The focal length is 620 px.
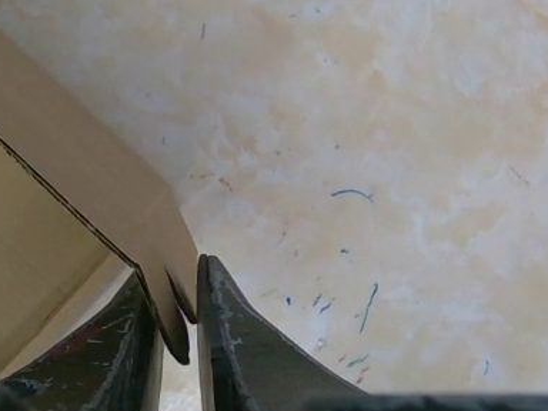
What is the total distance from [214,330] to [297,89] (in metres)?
0.211

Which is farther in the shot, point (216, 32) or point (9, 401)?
point (216, 32)

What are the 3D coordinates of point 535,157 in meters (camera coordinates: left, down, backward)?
(-0.128, -0.024, -0.321)

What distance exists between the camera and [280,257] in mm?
294

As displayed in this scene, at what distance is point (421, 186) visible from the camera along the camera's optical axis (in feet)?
1.012

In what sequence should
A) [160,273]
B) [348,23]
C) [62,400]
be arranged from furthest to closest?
1. [348,23]
2. [160,273]
3. [62,400]

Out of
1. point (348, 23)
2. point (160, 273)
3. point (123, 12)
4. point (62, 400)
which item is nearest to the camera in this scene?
point (62, 400)

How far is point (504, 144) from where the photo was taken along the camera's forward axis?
1.042ft

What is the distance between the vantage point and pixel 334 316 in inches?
11.78

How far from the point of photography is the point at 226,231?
0.288 m

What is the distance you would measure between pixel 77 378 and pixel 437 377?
26.2cm

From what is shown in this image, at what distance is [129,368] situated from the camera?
82mm

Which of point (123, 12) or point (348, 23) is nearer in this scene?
point (123, 12)

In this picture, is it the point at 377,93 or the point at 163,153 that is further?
the point at 377,93

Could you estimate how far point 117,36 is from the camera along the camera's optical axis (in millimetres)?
277

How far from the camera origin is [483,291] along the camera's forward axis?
315 millimetres

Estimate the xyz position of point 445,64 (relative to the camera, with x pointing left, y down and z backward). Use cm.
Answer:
(-8.3, -6.9, -31.1)

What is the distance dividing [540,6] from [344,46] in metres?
0.103

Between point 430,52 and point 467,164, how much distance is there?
58 mm

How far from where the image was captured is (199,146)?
0.285m

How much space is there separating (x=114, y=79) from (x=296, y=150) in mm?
91

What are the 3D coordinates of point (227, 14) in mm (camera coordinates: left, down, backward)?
(22, -90, -288)

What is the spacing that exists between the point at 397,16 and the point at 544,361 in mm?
184
